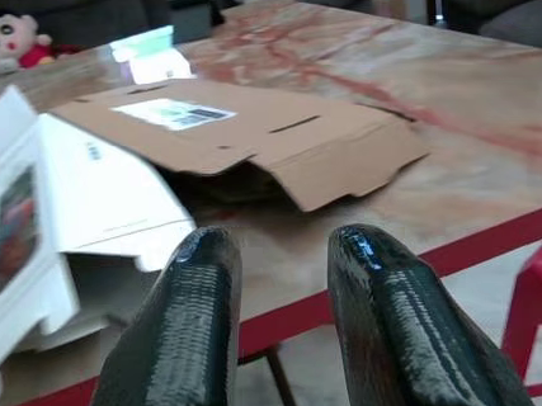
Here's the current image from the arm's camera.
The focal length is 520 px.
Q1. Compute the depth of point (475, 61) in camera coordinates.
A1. 433 mm

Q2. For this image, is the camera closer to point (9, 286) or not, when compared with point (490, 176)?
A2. Yep

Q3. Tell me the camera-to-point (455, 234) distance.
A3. 241 mm

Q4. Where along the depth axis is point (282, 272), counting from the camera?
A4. 239 mm

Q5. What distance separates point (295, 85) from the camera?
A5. 477 mm

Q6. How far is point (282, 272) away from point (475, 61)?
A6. 293 mm

